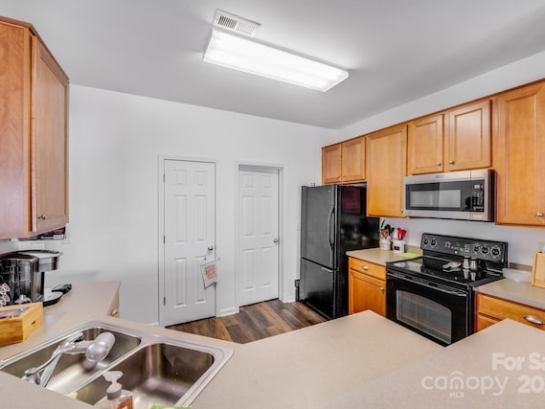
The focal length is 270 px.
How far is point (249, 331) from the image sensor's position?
2.95 metres

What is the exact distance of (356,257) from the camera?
2855 millimetres

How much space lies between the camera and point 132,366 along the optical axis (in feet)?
3.70

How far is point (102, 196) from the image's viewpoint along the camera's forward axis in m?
2.74

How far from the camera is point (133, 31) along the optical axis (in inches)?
70.8

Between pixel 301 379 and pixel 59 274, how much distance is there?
274 centimetres

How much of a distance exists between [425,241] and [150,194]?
2.96 meters

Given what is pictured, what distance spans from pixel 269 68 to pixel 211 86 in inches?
30.8

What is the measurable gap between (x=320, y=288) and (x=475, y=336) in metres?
2.40

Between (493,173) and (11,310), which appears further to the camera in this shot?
(493,173)

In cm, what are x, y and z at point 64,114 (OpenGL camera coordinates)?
(-125, 54, -167)

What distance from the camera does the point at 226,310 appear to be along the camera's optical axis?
132 inches

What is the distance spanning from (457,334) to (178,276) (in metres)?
2.71

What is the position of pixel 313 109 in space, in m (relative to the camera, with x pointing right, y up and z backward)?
(0.50, 1.14, -3.18)

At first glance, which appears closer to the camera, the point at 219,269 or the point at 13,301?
the point at 13,301

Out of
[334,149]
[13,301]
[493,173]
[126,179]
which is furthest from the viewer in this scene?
[334,149]

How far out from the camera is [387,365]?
94cm

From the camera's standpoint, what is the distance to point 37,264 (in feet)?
5.31

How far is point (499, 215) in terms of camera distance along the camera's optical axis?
191 cm

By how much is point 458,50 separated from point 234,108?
2.25 metres

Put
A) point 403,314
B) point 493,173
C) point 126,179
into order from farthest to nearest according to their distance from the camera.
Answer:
point 126,179
point 403,314
point 493,173

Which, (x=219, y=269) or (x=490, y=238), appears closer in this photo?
(x=490, y=238)

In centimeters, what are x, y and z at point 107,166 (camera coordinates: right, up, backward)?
(-165, 39, -276)
